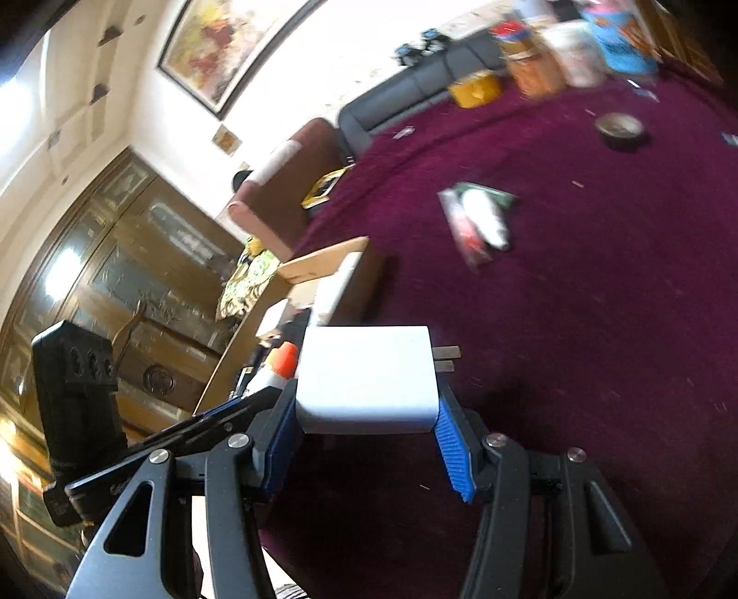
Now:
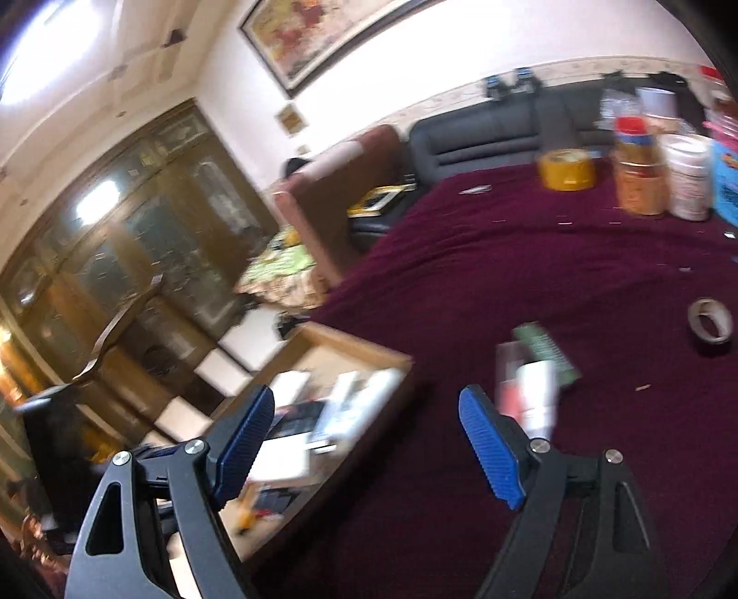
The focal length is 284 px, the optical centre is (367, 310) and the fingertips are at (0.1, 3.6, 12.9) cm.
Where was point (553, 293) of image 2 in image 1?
[478, 163]
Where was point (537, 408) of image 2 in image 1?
[485, 220]
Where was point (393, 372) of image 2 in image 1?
[354, 254]
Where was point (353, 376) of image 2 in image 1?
[327, 278]
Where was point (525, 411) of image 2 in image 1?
[477, 228]
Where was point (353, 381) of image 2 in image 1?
[327, 280]
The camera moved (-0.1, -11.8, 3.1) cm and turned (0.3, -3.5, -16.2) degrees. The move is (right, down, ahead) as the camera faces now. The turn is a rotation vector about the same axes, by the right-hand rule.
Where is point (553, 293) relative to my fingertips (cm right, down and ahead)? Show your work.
Match in image 1: (478, 163)
Lens distortion: too large to triangulate
Estimated depth ≈ 26.6 cm
Right of the camera ≈ 20.7 cm
Down from the camera ≈ -1.9 cm
From the fingertips = (right, down, depth) − fingertips = (20.7, -1.9, 26.6) − (0.1, 3.6, 12.9) = (20.6, -5.5, 13.7) cm
Is that point where the fingertips would close? no
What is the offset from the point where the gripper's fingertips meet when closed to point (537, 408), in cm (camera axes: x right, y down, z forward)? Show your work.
Match in image 1: (485, 220)
Lens distortion: too large to triangulate
Estimated depth ≈ 17.8 cm
Right of the camera ≈ 12.9 cm
Down from the camera ≈ 7.5 cm
From the fingertips = (right, down, depth) − fingertips = (12.9, 7.5, 17.8) − (0.1, 3.6, 12.9) = (12.8, 3.9, 4.9) cm
Is that point where the fingertips would close? no
